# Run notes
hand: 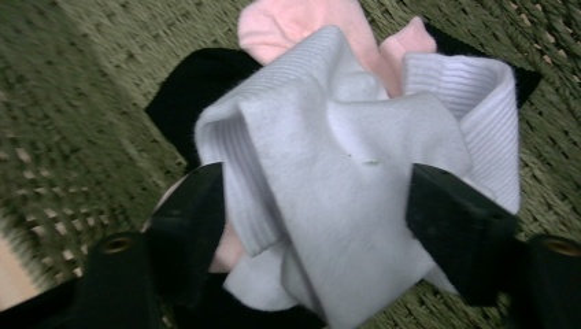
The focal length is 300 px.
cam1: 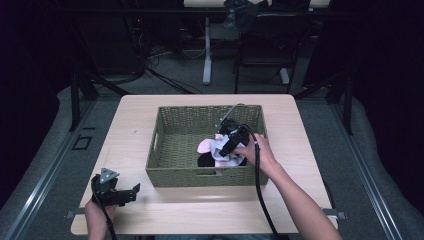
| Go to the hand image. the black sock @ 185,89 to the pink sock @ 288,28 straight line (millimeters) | 68 |
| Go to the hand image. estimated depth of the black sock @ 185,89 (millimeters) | 168 |
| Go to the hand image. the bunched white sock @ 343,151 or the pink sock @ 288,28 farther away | pink sock |
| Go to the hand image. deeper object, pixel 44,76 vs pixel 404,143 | pixel 44,76 |
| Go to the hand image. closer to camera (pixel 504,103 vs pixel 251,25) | pixel 504,103 |
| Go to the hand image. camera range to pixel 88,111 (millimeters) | 177 |
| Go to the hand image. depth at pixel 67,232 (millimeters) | 129 |
